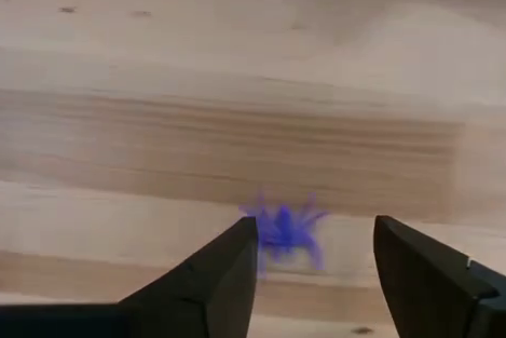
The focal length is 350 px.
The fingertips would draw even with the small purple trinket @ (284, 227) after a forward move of 1.5 cm.
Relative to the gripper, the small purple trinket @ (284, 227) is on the left.
